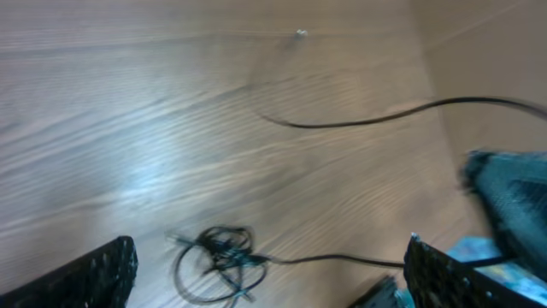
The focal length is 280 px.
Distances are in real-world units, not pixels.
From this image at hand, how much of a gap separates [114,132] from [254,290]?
33.9 cm

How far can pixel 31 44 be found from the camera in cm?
36.3

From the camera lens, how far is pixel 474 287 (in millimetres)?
64

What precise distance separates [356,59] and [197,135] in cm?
44.4

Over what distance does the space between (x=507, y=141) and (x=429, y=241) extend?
331mm

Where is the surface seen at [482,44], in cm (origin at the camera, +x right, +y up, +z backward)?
(53.5, 28.1, -70.6)

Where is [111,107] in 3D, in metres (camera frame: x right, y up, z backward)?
(-0.236, 0.068, -0.400)

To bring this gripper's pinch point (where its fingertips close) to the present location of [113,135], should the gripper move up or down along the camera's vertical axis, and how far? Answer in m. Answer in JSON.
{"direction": "up", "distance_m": 0.061}

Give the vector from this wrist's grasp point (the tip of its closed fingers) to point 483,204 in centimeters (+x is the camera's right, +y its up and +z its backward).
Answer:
(10.0, 1.0, -3.5)

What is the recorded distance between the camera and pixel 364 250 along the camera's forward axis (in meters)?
0.615

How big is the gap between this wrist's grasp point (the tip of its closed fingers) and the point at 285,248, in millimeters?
443

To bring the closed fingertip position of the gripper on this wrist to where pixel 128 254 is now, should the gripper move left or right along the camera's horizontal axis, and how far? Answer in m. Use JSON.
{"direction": "left", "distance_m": 0.047}

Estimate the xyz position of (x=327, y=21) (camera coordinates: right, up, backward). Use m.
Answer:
(0.124, 0.308, -0.643)

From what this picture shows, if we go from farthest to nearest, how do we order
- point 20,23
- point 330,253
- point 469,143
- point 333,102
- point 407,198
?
point 469,143 > point 407,198 > point 333,102 > point 330,253 > point 20,23

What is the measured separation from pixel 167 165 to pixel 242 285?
23.5 centimetres

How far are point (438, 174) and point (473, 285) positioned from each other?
2.761ft

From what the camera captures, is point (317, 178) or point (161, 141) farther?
point (317, 178)

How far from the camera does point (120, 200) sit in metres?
0.392

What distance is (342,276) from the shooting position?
57.4cm

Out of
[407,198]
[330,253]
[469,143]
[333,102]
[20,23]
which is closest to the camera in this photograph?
[20,23]

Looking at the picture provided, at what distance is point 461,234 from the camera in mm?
816

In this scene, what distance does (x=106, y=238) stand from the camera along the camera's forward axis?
378 mm

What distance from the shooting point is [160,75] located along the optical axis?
44.0 cm

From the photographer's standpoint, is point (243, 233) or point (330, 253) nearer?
point (243, 233)

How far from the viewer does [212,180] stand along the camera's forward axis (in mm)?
462

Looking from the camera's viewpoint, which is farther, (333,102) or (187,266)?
(333,102)

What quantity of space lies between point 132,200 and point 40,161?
120 millimetres
